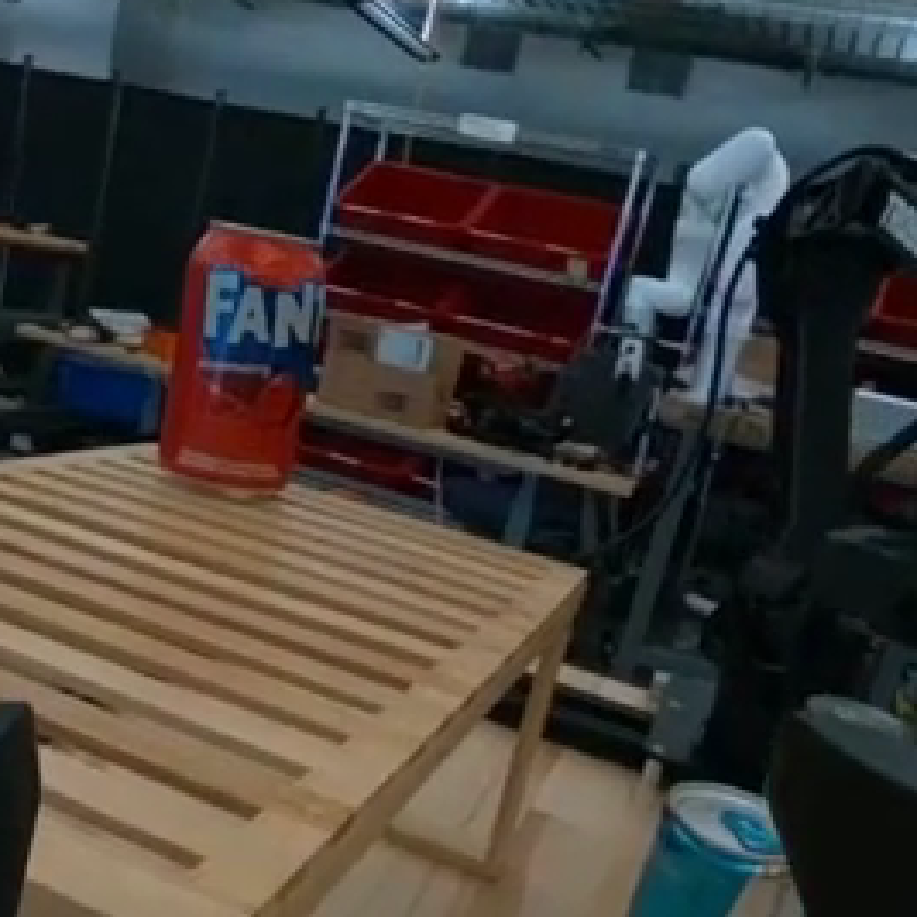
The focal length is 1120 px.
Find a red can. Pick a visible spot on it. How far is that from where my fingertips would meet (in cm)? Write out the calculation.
Where the fingertips would meet: at (436, 771), depth ≈ 11.0 cm
Red can: at (252, 297), depth ≈ 49.8 cm
Forward = object depth − fingertip depth = 49.8 − 11.0 = 38.8 cm
Right of the fingertips ≈ -4.6 cm
Down from the fingertips ≈ -14.4 cm
Total distance = √(forward² + right² + down²) = √(38.8² + (-4.6)² + (-14.4)²) = 41.6 cm
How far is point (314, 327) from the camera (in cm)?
51.9
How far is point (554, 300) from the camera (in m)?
3.986
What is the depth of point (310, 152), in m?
4.305
